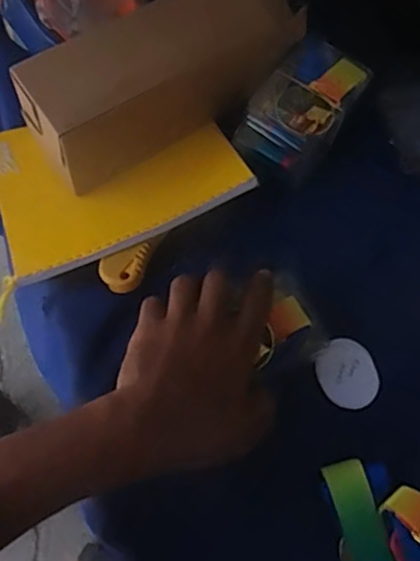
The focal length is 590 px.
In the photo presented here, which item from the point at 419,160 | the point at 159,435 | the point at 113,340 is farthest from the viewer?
the point at 419,160

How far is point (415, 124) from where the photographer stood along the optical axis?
1.738 ft

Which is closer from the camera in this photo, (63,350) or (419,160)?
(63,350)

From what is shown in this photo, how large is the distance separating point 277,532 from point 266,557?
17 mm

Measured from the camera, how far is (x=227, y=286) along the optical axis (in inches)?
16.94

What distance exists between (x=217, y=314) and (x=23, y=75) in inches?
9.16

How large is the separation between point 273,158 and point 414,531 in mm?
292

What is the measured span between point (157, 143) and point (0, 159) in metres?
0.135

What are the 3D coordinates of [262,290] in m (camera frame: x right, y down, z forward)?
(0.038, 0.007, 0.441)

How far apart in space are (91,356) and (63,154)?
0.155 m

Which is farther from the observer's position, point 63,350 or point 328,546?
point 63,350

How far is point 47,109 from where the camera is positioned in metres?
0.428

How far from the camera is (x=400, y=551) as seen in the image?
1.356 feet

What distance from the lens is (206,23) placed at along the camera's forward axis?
18.00 inches

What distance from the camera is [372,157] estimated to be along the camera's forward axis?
1.703ft

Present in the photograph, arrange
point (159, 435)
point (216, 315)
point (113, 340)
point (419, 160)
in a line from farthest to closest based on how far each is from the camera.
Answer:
point (419, 160), point (113, 340), point (216, 315), point (159, 435)

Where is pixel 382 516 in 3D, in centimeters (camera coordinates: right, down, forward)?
(11.7, 15.9, 42.0)

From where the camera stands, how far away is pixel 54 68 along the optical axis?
17.31 inches

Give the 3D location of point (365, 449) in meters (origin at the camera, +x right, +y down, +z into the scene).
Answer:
(0.112, 0.120, 0.441)

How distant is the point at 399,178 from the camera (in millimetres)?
527

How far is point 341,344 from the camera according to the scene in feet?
1.528

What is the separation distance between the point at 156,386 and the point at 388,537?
19.1cm

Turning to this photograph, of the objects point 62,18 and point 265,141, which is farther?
point 265,141
